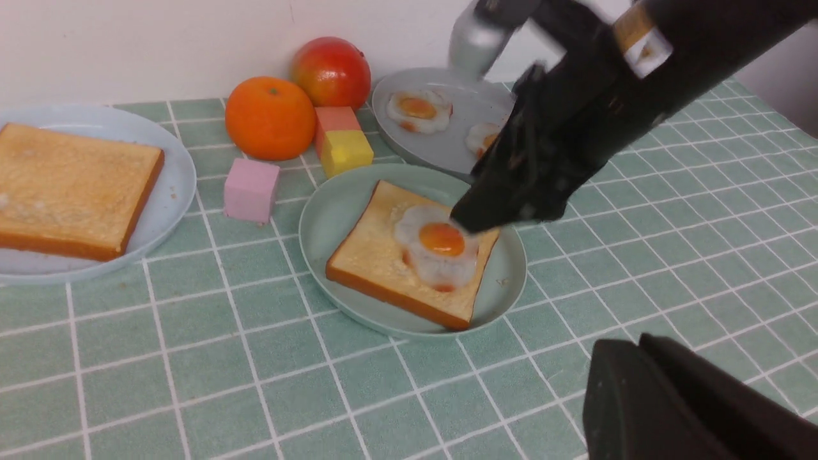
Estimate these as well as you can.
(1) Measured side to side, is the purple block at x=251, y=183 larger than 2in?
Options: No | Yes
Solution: No
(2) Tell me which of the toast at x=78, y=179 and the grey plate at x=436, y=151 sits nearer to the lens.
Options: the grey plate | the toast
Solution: the toast
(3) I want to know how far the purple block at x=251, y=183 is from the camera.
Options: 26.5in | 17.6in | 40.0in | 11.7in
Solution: 17.6in
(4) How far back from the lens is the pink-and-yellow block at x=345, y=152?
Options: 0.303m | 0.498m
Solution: 0.498m
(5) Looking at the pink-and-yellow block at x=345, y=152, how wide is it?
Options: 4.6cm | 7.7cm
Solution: 4.6cm
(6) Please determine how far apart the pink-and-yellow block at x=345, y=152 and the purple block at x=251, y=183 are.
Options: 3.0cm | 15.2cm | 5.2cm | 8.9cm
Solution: 8.9cm
